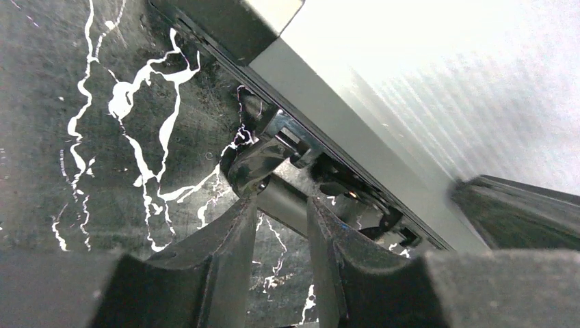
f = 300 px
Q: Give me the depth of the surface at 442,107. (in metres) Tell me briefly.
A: The surface at 442,107 lies at roughly 0.114 metres from the camera.
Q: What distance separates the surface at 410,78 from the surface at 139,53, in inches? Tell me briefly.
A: Taking depth into account, the surface at 410,78 and the surface at 139,53 are 5.4 inches apart.
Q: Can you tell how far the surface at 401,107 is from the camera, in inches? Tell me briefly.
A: From the lens, the surface at 401,107 is about 4.2 inches away.
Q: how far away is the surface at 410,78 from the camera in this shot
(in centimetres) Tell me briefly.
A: The surface at 410,78 lies at roughly 10.4 centimetres from the camera.
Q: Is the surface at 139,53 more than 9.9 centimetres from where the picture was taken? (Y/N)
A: Y.
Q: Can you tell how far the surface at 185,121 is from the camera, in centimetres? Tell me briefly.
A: The surface at 185,121 is at a depth of 17.9 centimetres.
